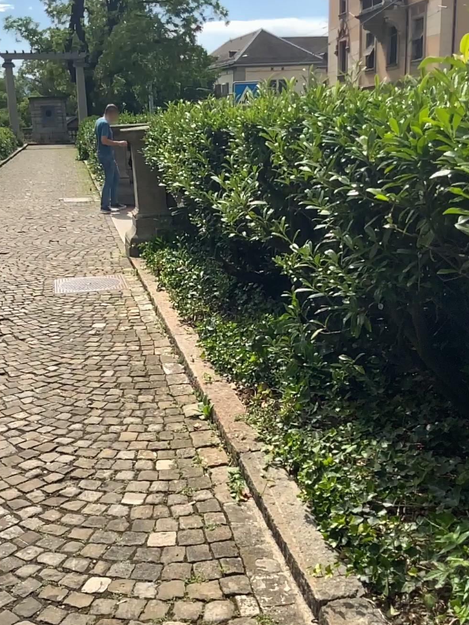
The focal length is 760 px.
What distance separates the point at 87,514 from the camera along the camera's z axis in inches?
114

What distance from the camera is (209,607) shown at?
2.29m

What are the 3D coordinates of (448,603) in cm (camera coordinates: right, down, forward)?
(58, 79, 205)

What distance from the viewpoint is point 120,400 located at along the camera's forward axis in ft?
13.5

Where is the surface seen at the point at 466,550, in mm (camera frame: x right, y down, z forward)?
(677, 695, 2227)

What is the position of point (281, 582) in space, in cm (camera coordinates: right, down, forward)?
(15, 86, 240)

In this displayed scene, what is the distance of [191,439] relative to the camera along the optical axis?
140 inches

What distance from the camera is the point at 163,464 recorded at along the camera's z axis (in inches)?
130

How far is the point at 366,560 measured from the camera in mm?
2344

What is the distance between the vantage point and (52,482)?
315 centimetres

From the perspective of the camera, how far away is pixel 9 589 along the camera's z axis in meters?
2.38

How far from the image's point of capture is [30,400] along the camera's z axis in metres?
4.12
